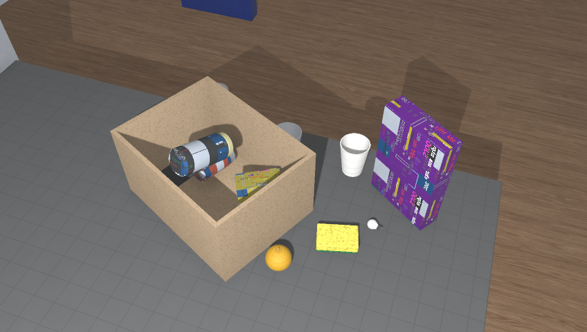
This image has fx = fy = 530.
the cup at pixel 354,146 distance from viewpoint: 4.9 ft
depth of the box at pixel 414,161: 4.1 ft
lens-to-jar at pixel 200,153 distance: 4.0 ft
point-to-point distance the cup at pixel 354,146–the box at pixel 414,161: 0.8 ft
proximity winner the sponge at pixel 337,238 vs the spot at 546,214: the sponge at pixel 337,238
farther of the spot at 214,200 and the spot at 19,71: the spot at 19,71
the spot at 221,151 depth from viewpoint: 4.1 ft
